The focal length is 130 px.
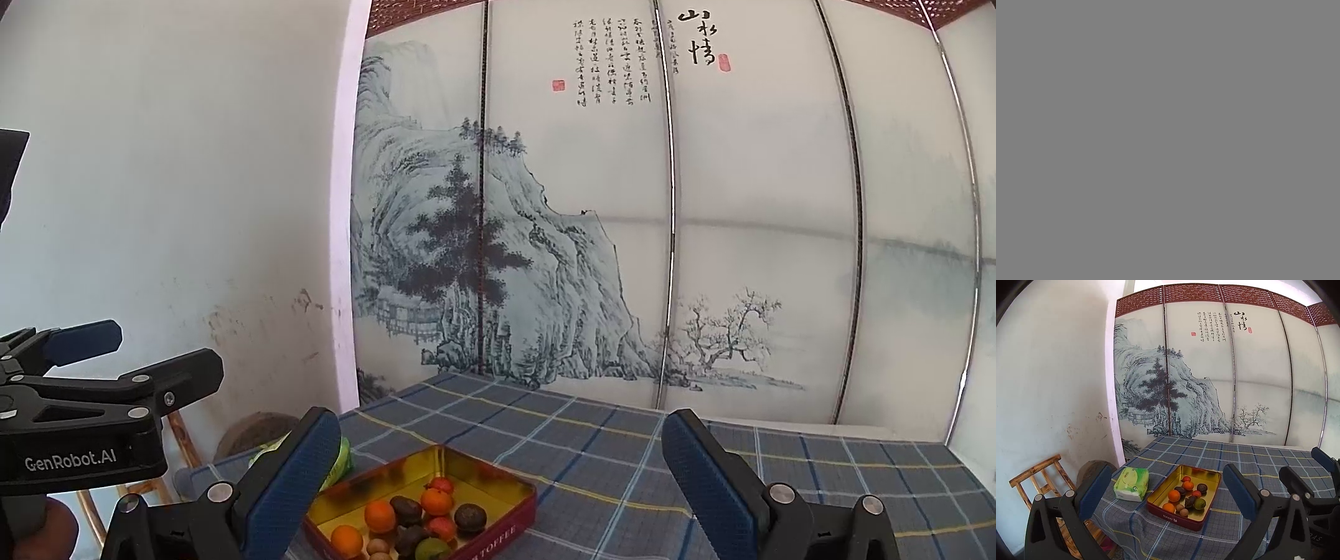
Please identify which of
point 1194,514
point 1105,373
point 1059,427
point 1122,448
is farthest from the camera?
point 1122,448

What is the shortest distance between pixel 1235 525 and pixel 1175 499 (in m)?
0.211

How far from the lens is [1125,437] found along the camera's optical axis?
1.215 m

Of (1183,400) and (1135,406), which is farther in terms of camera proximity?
(1135,406)

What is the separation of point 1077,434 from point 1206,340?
1.194 metres

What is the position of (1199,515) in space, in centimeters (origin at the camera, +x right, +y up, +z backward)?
(9.6, -26.6, -32.2)

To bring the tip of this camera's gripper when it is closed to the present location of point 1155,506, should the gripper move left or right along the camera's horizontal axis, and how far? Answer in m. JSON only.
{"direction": "left", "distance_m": 0.032}

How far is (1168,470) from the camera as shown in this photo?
578 mm

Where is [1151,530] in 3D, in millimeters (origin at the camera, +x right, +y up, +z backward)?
(-44, -285, -279)

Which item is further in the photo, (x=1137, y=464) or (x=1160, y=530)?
(x=1137, y=464)

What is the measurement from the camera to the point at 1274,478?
40.7 cm

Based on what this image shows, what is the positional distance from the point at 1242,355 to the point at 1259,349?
0.159 metres

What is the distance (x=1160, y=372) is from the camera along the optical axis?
0.951 metres

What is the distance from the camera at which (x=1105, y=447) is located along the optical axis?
1.143 m

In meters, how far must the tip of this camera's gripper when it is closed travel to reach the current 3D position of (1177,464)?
0.507

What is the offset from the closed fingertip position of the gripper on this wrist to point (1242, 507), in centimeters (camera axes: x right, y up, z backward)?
(5.2, -2.1, 6.3)

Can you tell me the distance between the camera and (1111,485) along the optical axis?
0.460m

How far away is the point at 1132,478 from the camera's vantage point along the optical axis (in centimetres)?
42.3

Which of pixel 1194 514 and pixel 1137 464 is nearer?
pixel 1194 514

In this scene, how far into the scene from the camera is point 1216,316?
2.321 ft

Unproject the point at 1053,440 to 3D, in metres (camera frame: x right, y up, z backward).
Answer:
(-0.772, -0.096, -0.655)

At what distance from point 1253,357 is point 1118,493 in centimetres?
111.9

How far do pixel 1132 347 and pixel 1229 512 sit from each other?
47.87 inches

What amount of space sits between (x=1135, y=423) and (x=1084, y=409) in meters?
0.453

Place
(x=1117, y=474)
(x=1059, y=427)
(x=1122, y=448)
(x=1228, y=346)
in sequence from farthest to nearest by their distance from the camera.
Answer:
1. (x=1122, y=448)
2. (x=1228, y=346)
3. (x=1059, y=427)
4. (x=1117, y=474)

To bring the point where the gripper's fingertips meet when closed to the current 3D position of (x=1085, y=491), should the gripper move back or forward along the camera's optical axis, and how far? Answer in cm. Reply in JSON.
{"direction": "back", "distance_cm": 6.4}

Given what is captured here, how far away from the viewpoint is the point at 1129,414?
3.700 feet
